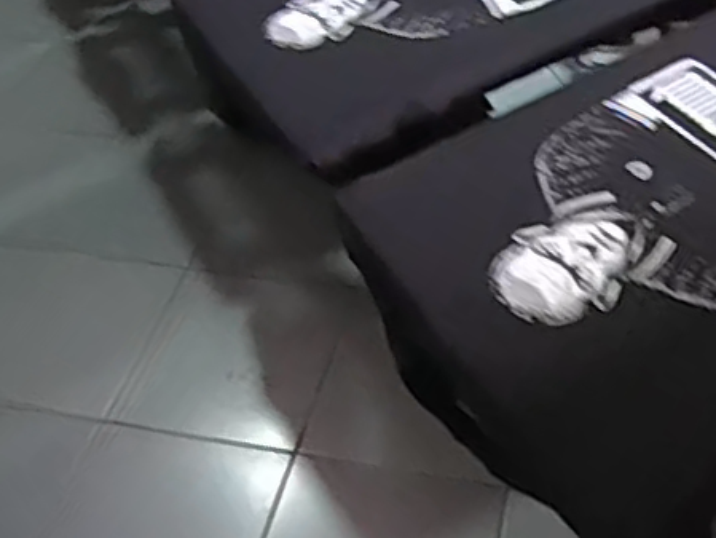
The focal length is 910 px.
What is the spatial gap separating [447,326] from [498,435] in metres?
0.11

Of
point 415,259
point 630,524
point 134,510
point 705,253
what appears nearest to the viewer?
point 630,524

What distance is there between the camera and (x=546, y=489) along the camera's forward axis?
2.441 feet

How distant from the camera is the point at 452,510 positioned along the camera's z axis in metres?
1.65

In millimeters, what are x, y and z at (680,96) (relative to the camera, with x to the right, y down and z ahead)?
(329, -175, 890)

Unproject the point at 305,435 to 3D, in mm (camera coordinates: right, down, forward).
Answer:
(-94, 311, 1811)

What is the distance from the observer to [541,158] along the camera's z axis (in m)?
0.87

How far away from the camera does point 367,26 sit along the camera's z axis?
1065 mm

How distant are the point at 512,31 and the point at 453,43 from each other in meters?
0.10

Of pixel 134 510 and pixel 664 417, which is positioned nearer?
pixel 664 417

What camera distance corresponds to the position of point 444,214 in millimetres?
855

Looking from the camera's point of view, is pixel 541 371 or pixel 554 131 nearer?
pixel 541 371

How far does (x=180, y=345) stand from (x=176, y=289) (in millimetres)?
138

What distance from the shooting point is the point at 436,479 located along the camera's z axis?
1.68 metres

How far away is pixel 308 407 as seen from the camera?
6.176 feet

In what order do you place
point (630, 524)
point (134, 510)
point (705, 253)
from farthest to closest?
point (134, 510)
point (705, 253)
point (630, 524)

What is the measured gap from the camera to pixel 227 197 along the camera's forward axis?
2344 mm

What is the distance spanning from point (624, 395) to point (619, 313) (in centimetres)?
6.7

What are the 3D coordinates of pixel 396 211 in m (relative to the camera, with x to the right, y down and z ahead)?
(0.038, -0.055, 0.861)

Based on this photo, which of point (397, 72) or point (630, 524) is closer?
point (630, 524)

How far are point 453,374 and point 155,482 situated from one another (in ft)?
3.62

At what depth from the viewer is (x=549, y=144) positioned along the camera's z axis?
876mm

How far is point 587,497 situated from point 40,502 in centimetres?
133.7
